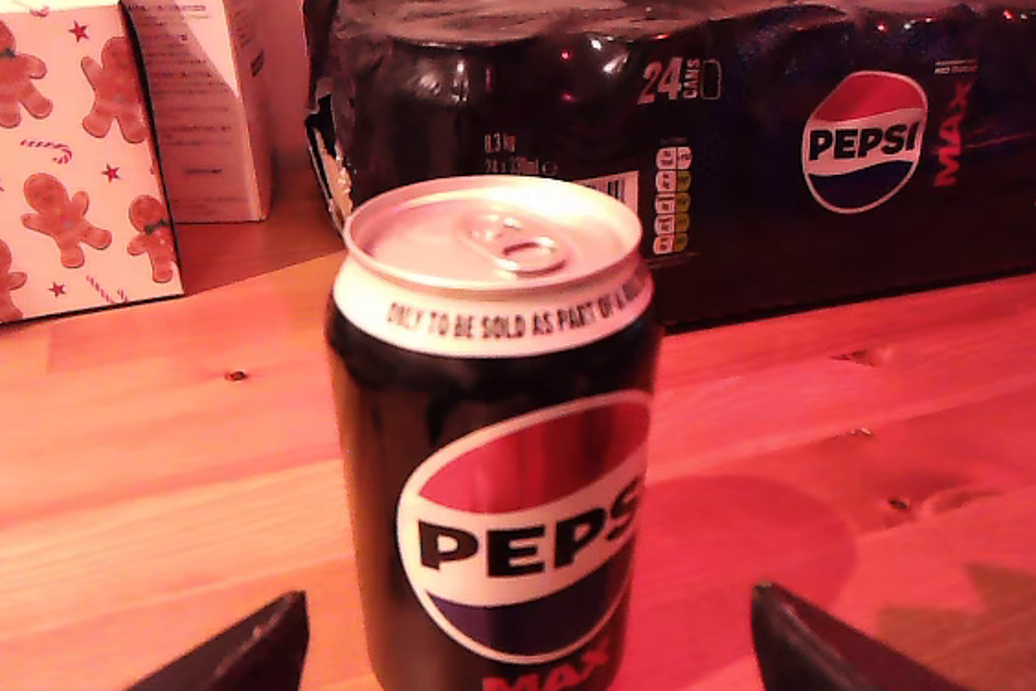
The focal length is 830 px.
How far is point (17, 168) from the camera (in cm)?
33.3
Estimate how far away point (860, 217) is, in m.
0.36
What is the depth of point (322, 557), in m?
0.24
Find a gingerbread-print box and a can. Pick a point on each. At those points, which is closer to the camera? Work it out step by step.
Gingerbread-print box: at (35, 208), depth ≈ 34.3 cm
Can: at (493, 328), depth ≈ 13.3 cm
Comparison: 13.3 < 34.3
Closer to the camera: can
